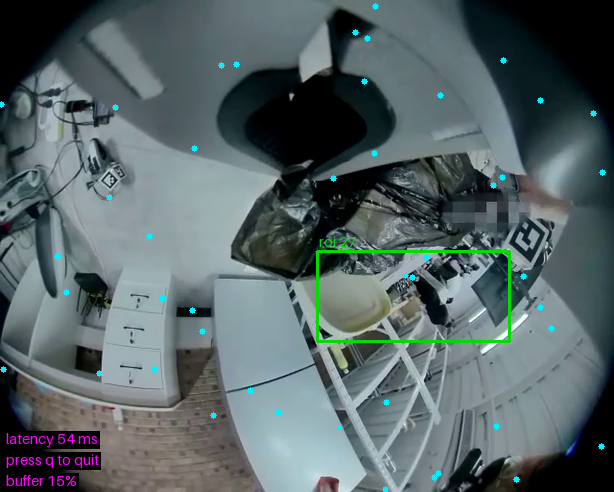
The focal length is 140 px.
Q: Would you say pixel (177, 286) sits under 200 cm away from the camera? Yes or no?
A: Yes
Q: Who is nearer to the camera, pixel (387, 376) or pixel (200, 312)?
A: Pixel (200, 312)
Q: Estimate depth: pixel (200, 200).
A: 52.3 cm
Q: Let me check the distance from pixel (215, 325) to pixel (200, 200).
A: 62.5 cm
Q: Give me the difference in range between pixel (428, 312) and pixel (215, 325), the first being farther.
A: 161.3 cm
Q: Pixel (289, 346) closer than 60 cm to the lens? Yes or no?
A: No
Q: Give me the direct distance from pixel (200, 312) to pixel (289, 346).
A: 90.1 cm
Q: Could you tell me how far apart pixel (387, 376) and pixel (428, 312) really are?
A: 159.3 cm
